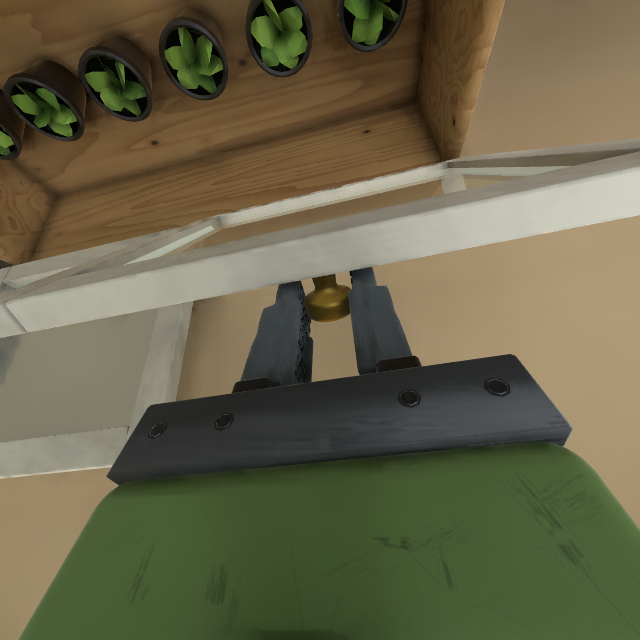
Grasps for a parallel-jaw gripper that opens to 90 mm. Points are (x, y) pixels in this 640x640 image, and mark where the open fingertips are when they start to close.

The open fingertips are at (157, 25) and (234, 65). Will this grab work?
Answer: Yes

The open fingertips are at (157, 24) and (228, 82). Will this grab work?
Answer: Yes

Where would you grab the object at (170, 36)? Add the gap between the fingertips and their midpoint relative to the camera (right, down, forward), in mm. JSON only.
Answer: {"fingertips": [[157, 29], [232, 75]], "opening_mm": 90, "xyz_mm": [-160, -346, 358]}

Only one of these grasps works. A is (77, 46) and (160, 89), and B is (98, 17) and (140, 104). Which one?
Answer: A

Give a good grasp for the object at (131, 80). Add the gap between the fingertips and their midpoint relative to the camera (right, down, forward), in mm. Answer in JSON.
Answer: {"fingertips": [[78, 46], [157, 104]], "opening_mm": 90, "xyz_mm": [-269, -327, 373]}

